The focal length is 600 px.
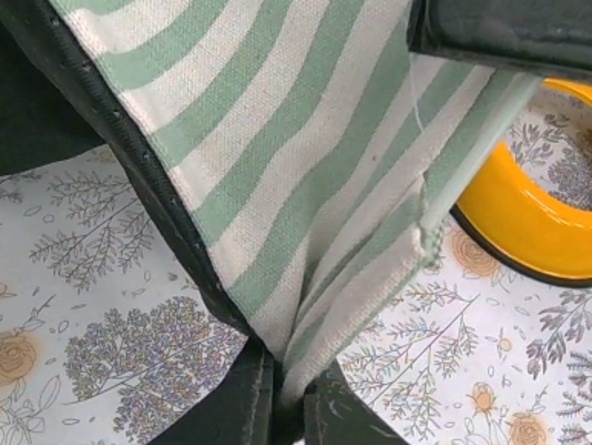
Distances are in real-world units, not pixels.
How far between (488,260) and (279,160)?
353 millimetres

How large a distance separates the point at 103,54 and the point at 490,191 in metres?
0.38

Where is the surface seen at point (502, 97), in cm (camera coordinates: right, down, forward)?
(3.9, -2.3, 11.5)

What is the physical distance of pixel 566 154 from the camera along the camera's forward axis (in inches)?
21.66

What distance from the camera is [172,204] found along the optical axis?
13.1 centimetres

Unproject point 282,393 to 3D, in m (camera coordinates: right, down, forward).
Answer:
(-0.003, 0.035, 0.120)

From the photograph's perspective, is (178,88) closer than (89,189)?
Yes

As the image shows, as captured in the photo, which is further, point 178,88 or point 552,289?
point 552,289

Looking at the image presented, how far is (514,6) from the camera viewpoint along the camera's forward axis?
0.09 metres

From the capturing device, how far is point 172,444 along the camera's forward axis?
0.266ft

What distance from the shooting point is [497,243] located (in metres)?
0.47

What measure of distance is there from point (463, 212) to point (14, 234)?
32.6cm

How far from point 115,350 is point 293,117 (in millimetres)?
247

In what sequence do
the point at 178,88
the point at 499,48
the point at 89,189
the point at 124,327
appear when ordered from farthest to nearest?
the point at 89,189
the point at 124,327
the point at 178,88
the point at 499,48

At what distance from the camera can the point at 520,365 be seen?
0.42 m

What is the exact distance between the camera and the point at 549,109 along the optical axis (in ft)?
1.88

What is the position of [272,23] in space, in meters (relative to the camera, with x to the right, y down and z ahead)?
(-0.006, -0.050, 0.157)

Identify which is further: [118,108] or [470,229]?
[470,229]

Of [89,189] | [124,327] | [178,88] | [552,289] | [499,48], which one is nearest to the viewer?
[499,48]

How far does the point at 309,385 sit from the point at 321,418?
0.087 feet

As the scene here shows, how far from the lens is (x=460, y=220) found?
473 mm

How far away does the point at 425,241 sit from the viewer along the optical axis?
11.6 centimetres

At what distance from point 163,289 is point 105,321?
41mm
